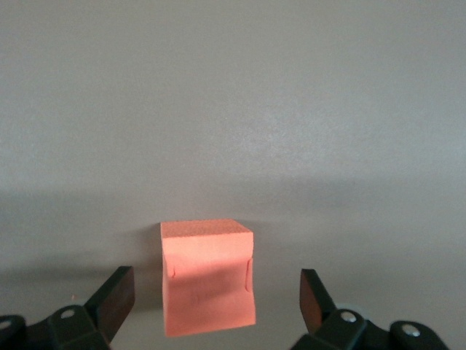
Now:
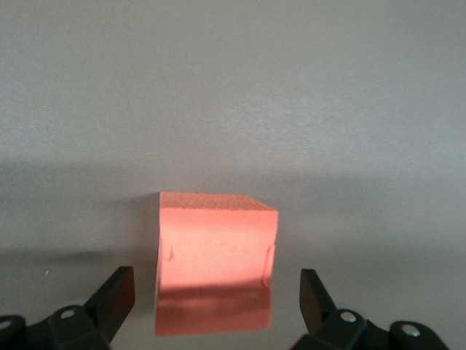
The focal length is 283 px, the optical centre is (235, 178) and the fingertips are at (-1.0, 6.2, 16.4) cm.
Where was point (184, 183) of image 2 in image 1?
[179, 213]
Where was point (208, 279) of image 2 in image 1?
[203, 289]
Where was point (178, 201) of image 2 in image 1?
[176, 230]
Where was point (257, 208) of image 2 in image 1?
[237, 231]
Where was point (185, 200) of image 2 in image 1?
[181, 228]
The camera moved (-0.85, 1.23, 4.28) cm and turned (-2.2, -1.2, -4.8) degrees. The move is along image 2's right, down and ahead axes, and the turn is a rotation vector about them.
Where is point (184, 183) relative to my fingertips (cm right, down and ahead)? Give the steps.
Same point in image 1: (179, 213)
Lens distortion: small
With the camera's turn undone = (179, 213) rotated by (2.2, 1.2, 4.8) degrees = (183, 197)
Disparity in y = 197 − 183 = 14 px
Pixels from centre = 197 − 178 = 19 px
Depth = (focal length × move down − pixels from centre × move ahead) / disparity = (283 × 1.23 − 19 × 4.28) / 14 = (348.09 − 81.32) / 14 = 266.77 / 14 = 19.1 cm
Right of the camera = (x − centre x) × depth / focal length = (184 − 235) × 19.1 / 283 = -3.4 cm
Down from the camera = (y − centre y) × depth / focal length = (183 − 178) × 19.1 / 283 = 0.3 cm
From the fingertips = (right, down, depth) − fingertips = (-3.4, 0.3, 19.1) − (-1.0, 6.2, 16.4) = (-2.4, -5.9, 2.7) cm
Would the fingertips close on that exact spot? no
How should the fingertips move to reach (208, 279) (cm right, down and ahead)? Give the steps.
Same point in image 1: (203, 289)
Lens distortion: small
With the camera's turn undone = (203, 289) rotated by (2.2, 1.2, 4.8) degrees = (201, 274)
Disparity in x = 201 − 208 = -7 px, too small to triangulate
Estimated depth ≈ 13.2 cm
Right of the camera = (x − centre x) × depth / focal length = (208 − 235) × 13.2 / 283 = -1.3 cm
Down from the camera = (y − centre y) × depth / focal length = (279 − 178) × 13.2 / 283 = 4.7 cm
From the fingertips = (right, down, depth) − fingertips = (-1.3, 4.7, 13.2) − (-1.0, 6.2, 16.4) = (-0.3, -1.5, -3.2) cm
Would the fingertips close on that exact spot? maybe
